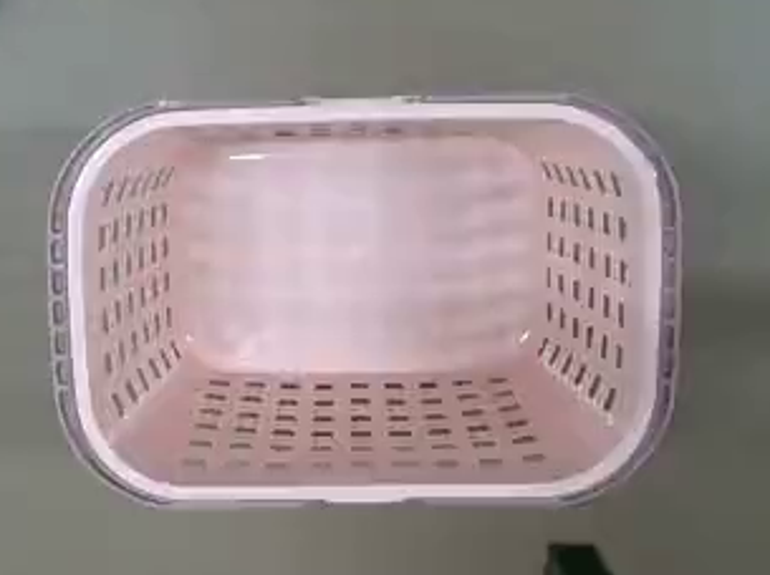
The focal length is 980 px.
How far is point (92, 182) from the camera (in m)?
0.465
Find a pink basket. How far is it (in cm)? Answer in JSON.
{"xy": [324, 301], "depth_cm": 64.2}
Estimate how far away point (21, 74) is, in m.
0.631
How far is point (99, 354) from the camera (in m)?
0.495
